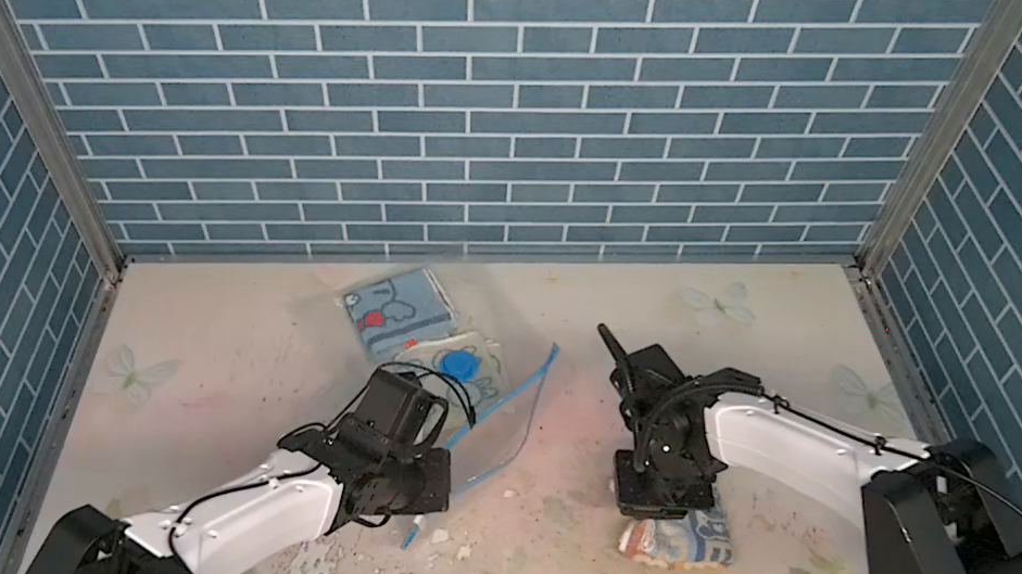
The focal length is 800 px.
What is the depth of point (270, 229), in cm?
123.1
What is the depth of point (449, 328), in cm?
113.3
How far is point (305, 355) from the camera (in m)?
1.12
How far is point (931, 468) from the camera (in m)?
0.53
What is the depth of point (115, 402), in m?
1.08
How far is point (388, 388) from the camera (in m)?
0.72
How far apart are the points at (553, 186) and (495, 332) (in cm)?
23.1
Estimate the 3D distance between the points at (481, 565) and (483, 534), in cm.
3.9
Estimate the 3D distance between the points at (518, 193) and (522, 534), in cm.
50.2
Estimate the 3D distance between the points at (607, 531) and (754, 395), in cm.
36.9
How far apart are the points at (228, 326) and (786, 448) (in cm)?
81.4
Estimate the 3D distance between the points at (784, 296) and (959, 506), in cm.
72.0
